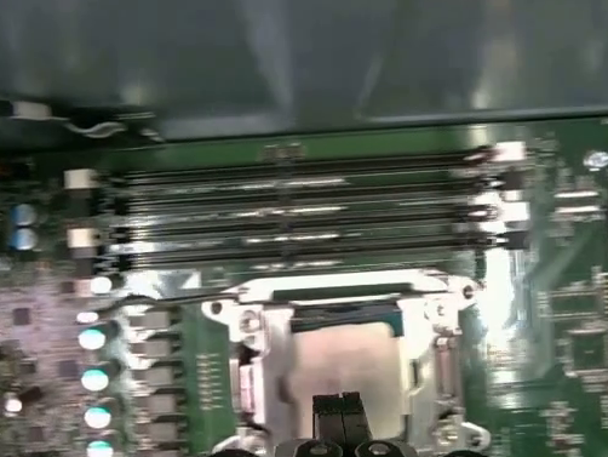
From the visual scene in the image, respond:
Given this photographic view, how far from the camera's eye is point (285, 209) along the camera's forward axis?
179mm

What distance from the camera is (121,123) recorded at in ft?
0.528

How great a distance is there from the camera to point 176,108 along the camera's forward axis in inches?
5.93

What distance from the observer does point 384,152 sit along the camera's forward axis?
0.179m

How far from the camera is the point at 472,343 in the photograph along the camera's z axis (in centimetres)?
18.0

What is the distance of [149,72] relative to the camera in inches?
4.52

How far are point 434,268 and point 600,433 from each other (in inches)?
3.55

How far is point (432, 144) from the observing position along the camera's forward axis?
178mm

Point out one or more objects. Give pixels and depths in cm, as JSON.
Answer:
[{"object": "cpu cover", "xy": [350, 292], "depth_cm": 17.7}]

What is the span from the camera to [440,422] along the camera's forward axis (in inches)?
6.87

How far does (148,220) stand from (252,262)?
0.042m

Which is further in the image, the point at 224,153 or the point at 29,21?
the point at 224,153

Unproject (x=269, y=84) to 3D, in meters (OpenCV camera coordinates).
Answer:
(-0.009, -0.038, 0.127)

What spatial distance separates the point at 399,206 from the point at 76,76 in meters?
0.113

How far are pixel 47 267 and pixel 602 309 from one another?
0.211 metres

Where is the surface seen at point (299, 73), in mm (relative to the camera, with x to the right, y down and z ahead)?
(-1, -38, 119)

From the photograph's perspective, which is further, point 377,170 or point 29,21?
point 377,170
